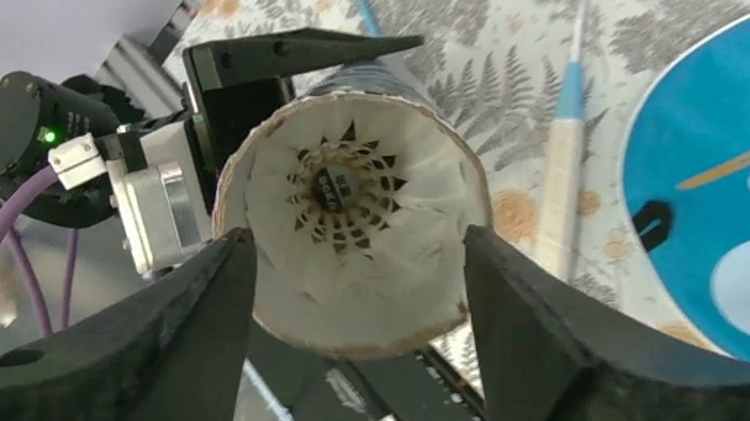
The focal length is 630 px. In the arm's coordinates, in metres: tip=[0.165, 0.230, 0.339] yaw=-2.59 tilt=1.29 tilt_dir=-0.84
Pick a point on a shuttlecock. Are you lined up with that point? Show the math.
Shuttlecock: at (353, 185)
Spot straight below the gripper: (394, 253)
Offset right in the image ≈ -0.008 m
Offset up in the image ≈ 0.018 m
Image right, in the arm's axes = (cos(yaw), sin(yaw)) = (cos(-2.59), sin(-2.59)) = (-0.852, -0.524)
Image up, in the arm's axes = (-sin(yaw), cos(yaw)) = (0.524, -0.852)
Move = offset right · image right + offset up · image up = -0.008 · (-0.852, -0.524) + 0.018 · (0.524, -0.852) = (0.016, -0.011) m
Goal = tip + move = (0.165, 0.230) + (0.016, -0.011) = (0.181, 0.219) m
Distance to move = √(0.016² + (-0.011)²) = 0.019 m
Lined up (within 0.02 m)? 0.019 < 0.02, so yes
